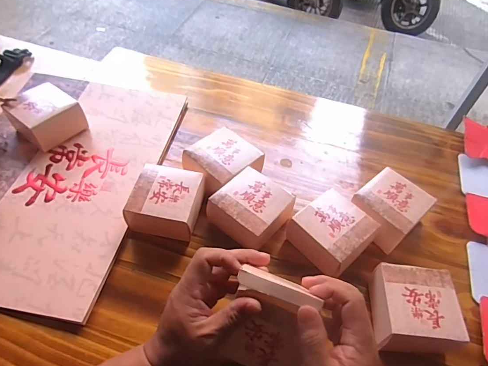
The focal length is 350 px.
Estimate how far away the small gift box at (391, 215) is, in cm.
50.1
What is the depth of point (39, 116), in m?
0.535
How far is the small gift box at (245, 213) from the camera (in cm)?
48.3
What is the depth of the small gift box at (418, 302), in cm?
41.5
